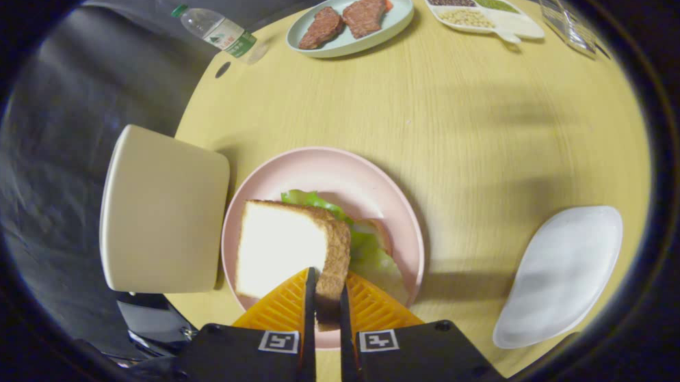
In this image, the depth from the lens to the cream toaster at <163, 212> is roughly 194 millimeters.
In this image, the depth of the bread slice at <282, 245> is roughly 148 millimeters.
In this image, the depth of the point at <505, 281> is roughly 129 millimeters.
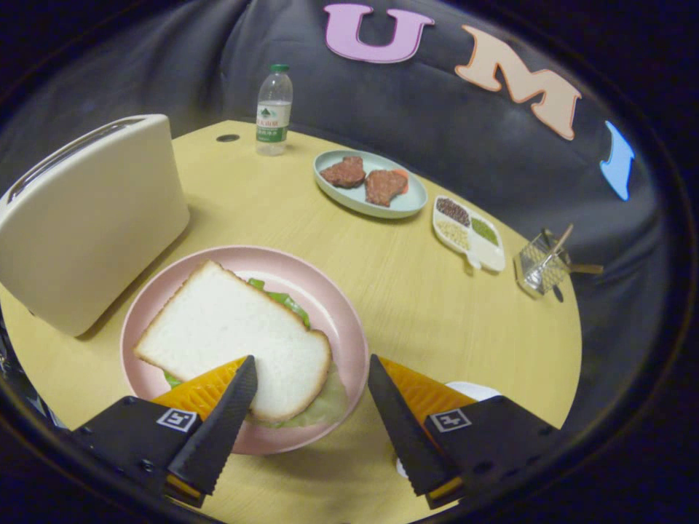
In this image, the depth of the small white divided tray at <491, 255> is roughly 380 millimeters.
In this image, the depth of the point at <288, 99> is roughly 329 millimeters.
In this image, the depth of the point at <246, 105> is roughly 577 millimeters.
